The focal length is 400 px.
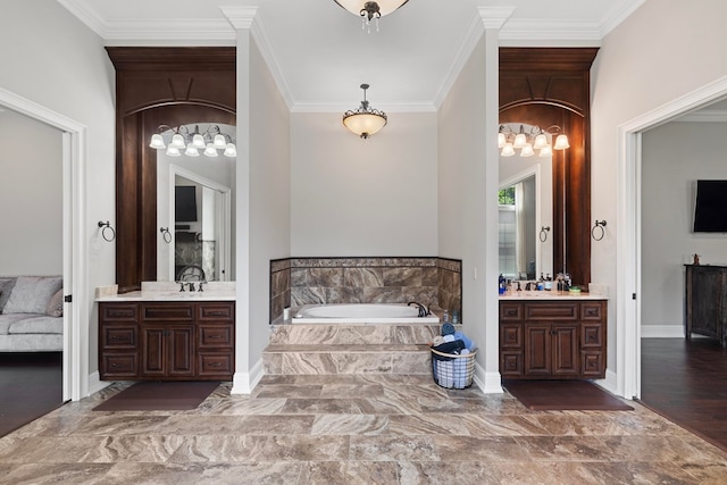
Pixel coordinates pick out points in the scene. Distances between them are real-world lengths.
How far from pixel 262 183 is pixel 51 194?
125 inches

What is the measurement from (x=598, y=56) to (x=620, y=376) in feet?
9.72

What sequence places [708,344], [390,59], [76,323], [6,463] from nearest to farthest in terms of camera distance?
[6,463] < [76,323] < [390,59] < [708,344]

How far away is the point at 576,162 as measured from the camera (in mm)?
4055

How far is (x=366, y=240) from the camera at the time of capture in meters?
5.54

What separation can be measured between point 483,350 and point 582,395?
0.89 metres

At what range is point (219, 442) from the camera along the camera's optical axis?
8.57 feet

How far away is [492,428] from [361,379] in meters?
1.37

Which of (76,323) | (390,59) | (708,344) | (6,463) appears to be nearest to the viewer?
(6,463)

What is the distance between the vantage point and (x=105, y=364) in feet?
11.8

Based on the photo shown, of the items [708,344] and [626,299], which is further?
[708,344]

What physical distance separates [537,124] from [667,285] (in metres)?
3.26

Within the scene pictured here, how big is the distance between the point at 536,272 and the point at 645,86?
1985 millimetres

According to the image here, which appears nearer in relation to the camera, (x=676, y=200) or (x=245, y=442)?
(x=245, y=442)

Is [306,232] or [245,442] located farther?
[306,232]

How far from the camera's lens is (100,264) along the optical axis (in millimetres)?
3627

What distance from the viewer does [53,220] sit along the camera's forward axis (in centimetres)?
507

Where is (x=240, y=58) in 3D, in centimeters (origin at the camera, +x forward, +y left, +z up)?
(347, 108, 162)

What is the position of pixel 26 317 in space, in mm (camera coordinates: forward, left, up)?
(4383, 3737, -832)

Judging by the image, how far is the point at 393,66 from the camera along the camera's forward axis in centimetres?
432

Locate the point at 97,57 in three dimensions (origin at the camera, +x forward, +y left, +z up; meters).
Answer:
(3.62, 2.44, 1.69)

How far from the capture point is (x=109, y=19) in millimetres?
3586

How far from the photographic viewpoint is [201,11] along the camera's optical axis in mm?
3449
